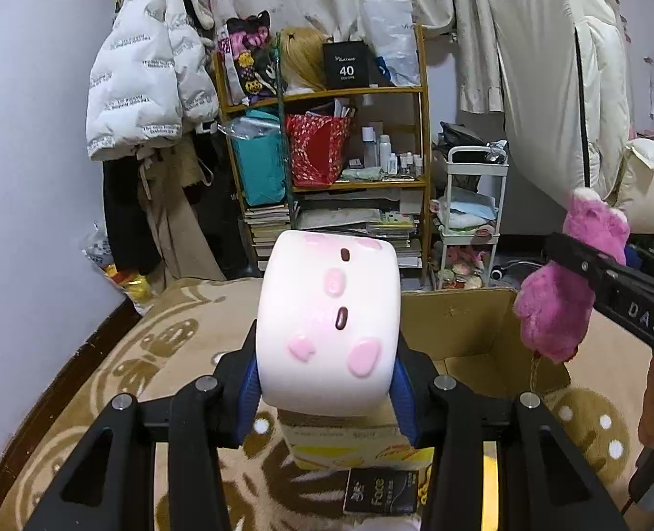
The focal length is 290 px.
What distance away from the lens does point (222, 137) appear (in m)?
1.055

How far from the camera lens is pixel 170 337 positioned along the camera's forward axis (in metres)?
0.434

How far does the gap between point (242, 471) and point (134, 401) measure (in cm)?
25.0

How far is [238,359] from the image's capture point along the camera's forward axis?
8.9 cm

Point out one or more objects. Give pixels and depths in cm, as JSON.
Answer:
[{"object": "open brown cardboard box", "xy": [471, 322], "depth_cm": 30.9}]

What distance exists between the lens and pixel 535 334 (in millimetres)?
151

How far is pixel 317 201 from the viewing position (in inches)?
42.78

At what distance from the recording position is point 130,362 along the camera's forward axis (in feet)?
1.262

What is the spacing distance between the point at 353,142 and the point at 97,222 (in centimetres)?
107.4

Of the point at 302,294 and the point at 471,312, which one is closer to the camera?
the point at 302,294

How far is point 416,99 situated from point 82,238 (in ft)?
4.567

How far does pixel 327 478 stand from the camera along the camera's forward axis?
0.771 ft

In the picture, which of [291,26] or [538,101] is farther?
[291,26]

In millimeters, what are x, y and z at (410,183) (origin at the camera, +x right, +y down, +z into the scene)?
(284, -276, 940)

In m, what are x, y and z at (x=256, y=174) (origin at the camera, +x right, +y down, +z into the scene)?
(-0.236, -0.304, 0.939)

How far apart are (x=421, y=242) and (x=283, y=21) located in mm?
1023

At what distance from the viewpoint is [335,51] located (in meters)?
0.754

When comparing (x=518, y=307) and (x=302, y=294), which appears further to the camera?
(x=518, y=307)
